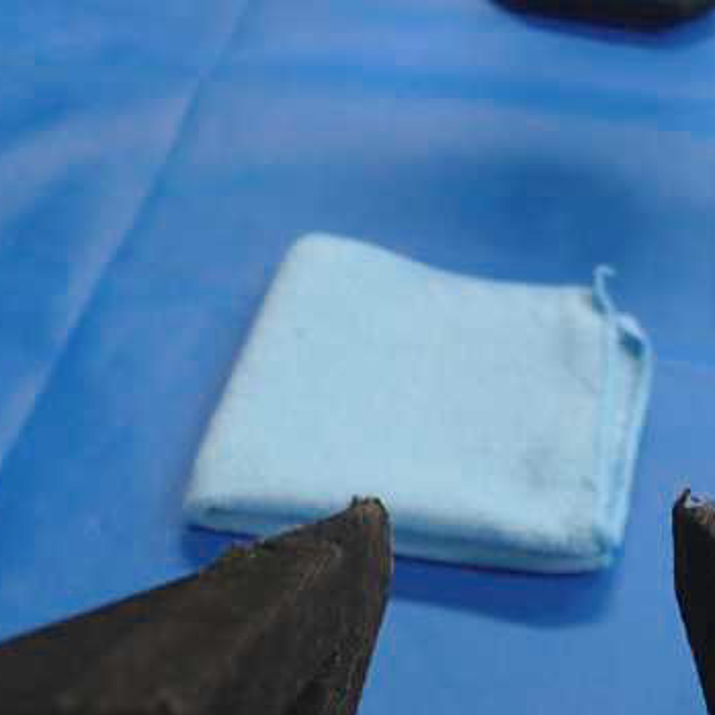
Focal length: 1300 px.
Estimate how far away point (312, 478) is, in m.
0.448
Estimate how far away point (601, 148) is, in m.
0.653
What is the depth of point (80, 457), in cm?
47.0
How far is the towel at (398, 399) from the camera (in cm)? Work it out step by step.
Actual size ≈ 15.6 cm
Opposite edges: (227, 380), (642, 428)
Size in pixels = √((642 − 227)² + (428 − 380)²) = 418 px
Distance = focal length × actual size ÷ size in pixels = 1300 × 15.6 ÷ 418 = 48.5 cm
